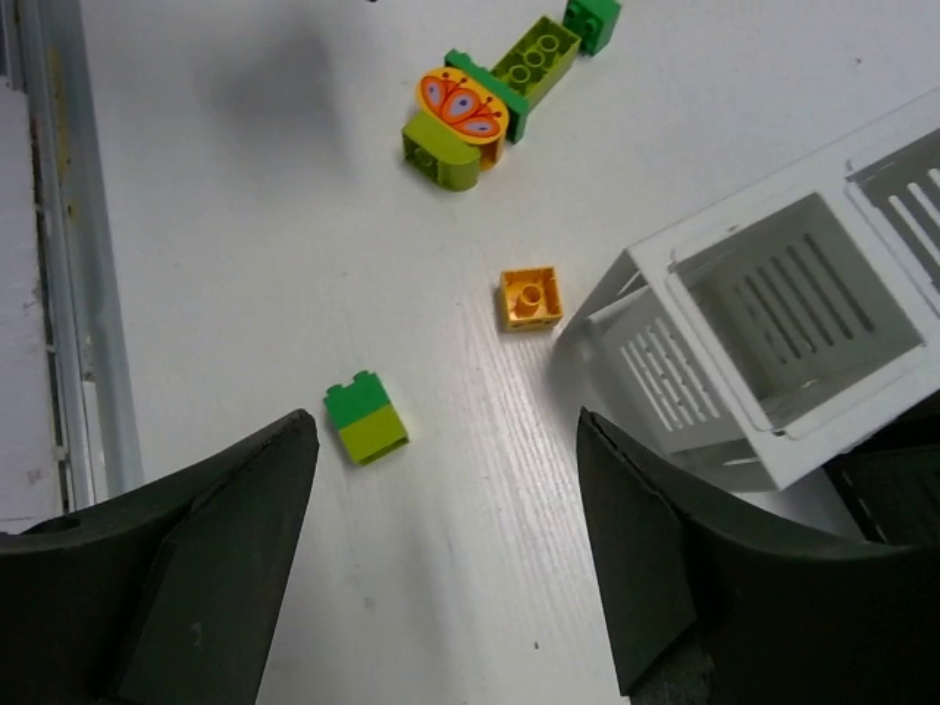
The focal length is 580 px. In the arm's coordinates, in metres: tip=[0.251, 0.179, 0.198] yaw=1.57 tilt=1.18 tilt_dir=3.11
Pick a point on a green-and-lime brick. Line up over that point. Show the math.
Green-and-lime brick: pixel (366, 417)
Spot straight below the gripper: (433, 483)
Offset right in the image ≈ -0.037 m
Offset up in the image ≈ 0.031 m
Image right, in the arm's axes = (cos(yaw), sin(yaw)) = (cos(1.57), sin(1.57)) = (0.001, 1.000)
Image up, in the arm's axes = (-sin(yaw), cos(yaw)) = (-1.000, 0.001)
Move = offset right × image right + offset up × image up = -0.037 × (0.001, 1.000) + 0.031 × (-1.000, 0.001) = (-0.031, -0.037) m
Target = tip + move = (0.251, 0.179) + (-0.031, -0.037) = (0.220, 0.142) m
Distance to move = √((-0.031)² + (-0.037)²) = 0.048 m
Lined up to begin with (within 0.02 m)? 0.048 ≥ 0.02, so no
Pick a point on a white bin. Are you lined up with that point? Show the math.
White bin: pixel (669, 375)
Spot straight below the gripper: (433, 483)
Offset right in the image ≈ 0.106 m
Offset up in the image ≈ 0.045 m
Image right, in the arm's axes = (cos(yaw), sin(yaw)) = (cos(1.57), sin(1.57)) = (0.001, 1.000)
Image up, in the arm's axes = (-sin(yaw), cos(yaw)) = (-1.000, 0.001)
Move = offset right × image right + offset up × image up = 0.106 × (0.001, 1.000) + 0.045 × (-1.000, 0.001) = (-0.045, 0.106) m
Target = tip + move = (0.251, 0.179) + (-0.045, 0.106) = (0.206, 0.285) m
Distance to move = √((-0.045)² + 0.106²) = 0.115 m
Lined up (within 0.02 m)? 0.115 ≥ 0.02, so no
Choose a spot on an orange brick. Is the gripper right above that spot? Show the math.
Orange brick: pixel (529, 297)
Spot straight below the gripper: (433, 483)
Offset right in the image ≈ 0.054 m
Offset up in the image ≈ 0.109 m
Image right, in the arm's axes = (cos(yaw), sin(yaw)) = (cos(1.57), sin(1.57)) = (0.001, 1.000)
Image up, in the arm's axes = (-sin(yaw), cos(yaw)) = (-1.000, 0.001)
Move = offset right × image right + offset up × image up = 0.054 × (0.001, 1.000) + 0.109 × (-1.000, 0.001) = (-0.109, 0.054) m
Target = tip + move = (0.251, 0.179) + (-0.109, 0.054) = (0.142, 0.233) m
Distance to move = √((-0.109)² + 0.054²) = 0.122 m
Lined up (within 0.02 m)? 0.122 ≥ 0.02, so no
